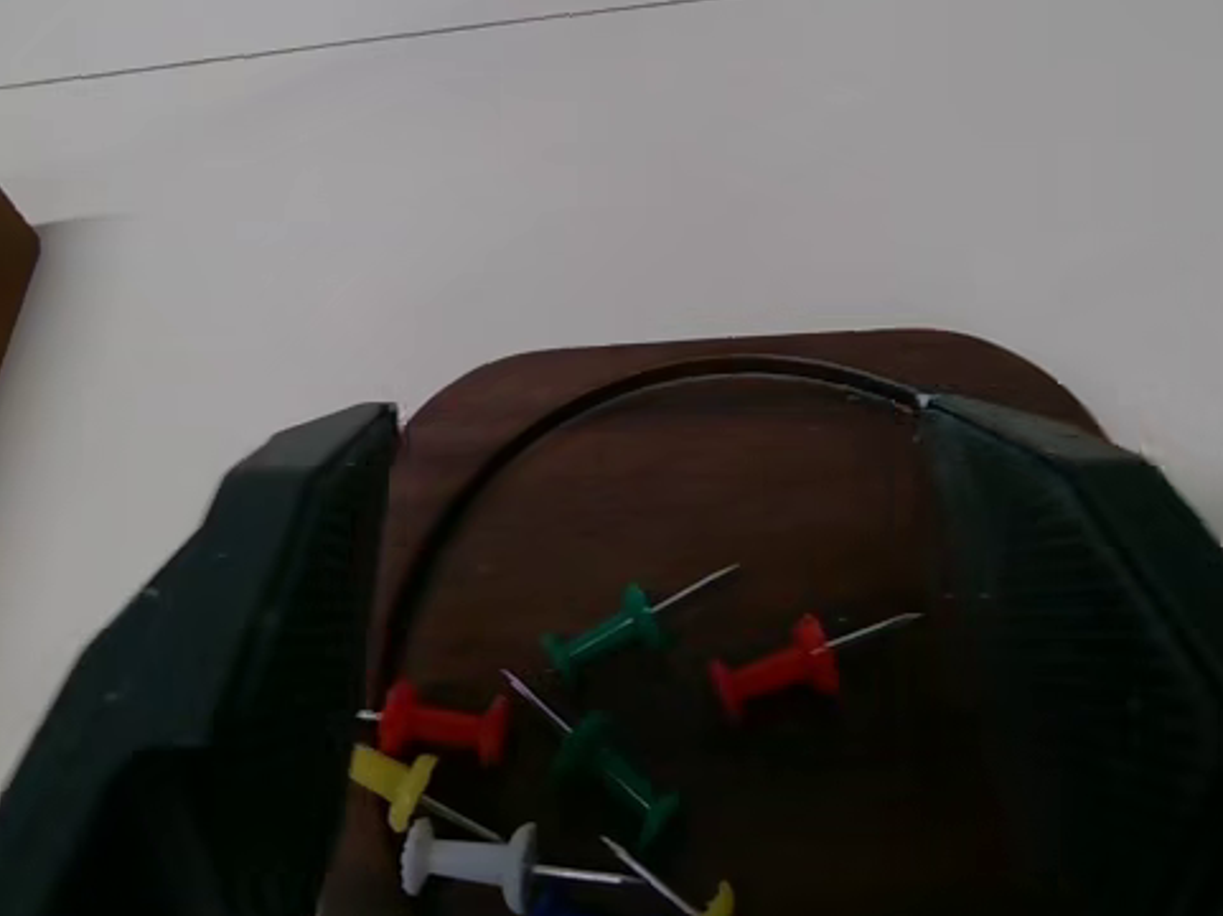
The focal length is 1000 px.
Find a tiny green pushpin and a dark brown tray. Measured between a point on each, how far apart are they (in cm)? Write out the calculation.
Tiny green pushpin: at (583, 751), depth ≈ 12.8 cm
Dark brown tray: at (680, 471), depth ≈ 14.5 cm
Gap in the image plane ≈ 3.7 cm
Depth gap = 14.5 - 12.8 = 1.7 cm
Total distance = sqrt(gap in the image plane^2 + depth gap^2) = sqrt(3.7^2 + 1.7^2) = 4.1 cm
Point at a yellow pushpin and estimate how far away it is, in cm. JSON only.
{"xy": [380, 774], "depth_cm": 12.7}
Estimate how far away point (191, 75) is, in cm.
21.9
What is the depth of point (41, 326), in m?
0.176
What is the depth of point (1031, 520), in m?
0.078
